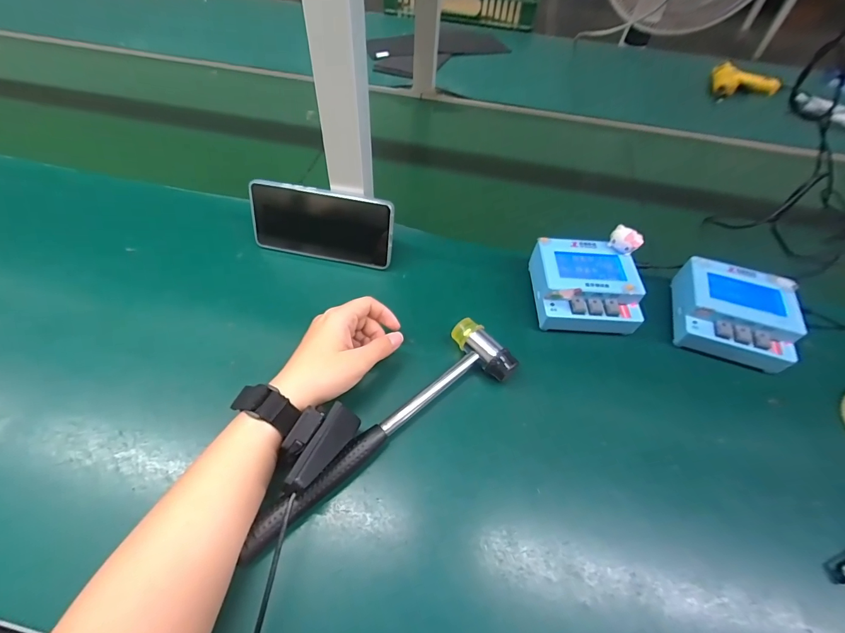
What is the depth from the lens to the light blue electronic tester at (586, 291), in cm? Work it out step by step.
Edge pixels: (531, 287), (644, 288)
Actual size across the view ≈ 12.3 cm
Size in the image = √((644 - 531)² + (288 - 287)²) = 113 px
Focal length ≈ 380 px
Depth = focal length · actual size / size in the image = 380 · 12.3 / 113 = 41.4 cm
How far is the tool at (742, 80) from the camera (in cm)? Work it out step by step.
Edge pixels: (710, 86), (782, 82)
Actual size across the view ≈ 15.9 cm
Size in the image = √((782 - 710)² + (86 - 82)²) = 72 px
Depth = focal length · actual size / size in the image = 380 · 15.9 / 72 = 83.9 cm
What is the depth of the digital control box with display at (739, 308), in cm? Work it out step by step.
Edge pixels: (671, 297), (807, 332)
Actual size across the view ≈ 14.8 cm
Size in the image = √((807 - 671)² + (332 - 297)²) = 140 px
Depth = focal length · actual size / size in the image = 380 · 14.8 / 140 = 40.2 cm
